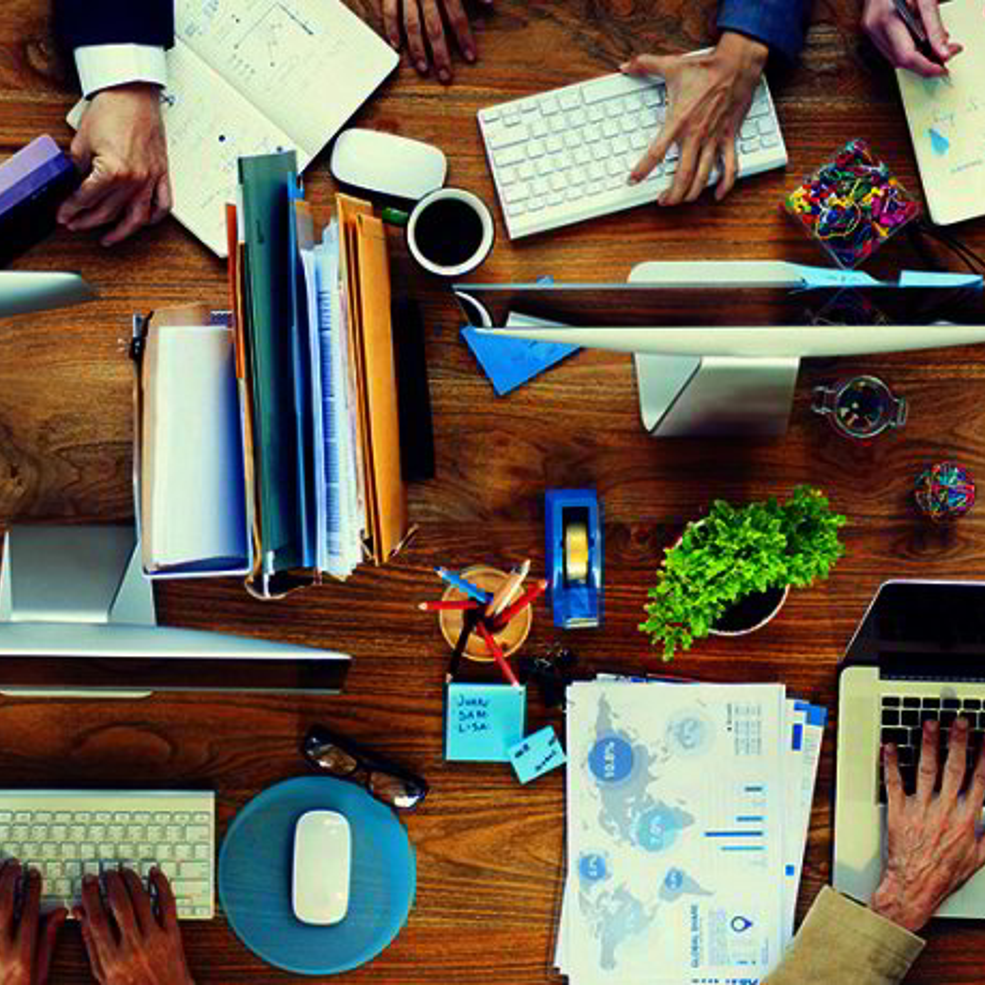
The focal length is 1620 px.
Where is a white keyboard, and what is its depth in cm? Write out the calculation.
Position in the image: (599, 149)
Edge pixels: (492, 166), (775, 125)
Size in pixels = √((775 - 492)² + (166 - 125)²) = 286 px
Real size ≈ 28.6 cm
Depth = focal length × real size / size in pixels = 1620 × 28.6 / 286 = 162.0 cm
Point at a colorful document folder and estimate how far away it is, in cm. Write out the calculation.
Position in the image: (280, 398)
Edge pixels: (250, 586), (292, 157)
Size in pixels = √((292 - 250)² + (586 - 157)²) = 431 px
Real size ≈ 36.1 cm
Depth = focal length × real size / size in pixels = 1620 × 36.1 / 431 = 135.7 cm
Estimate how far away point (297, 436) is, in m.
1.358
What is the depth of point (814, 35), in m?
1.647
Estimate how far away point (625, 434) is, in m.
1.652
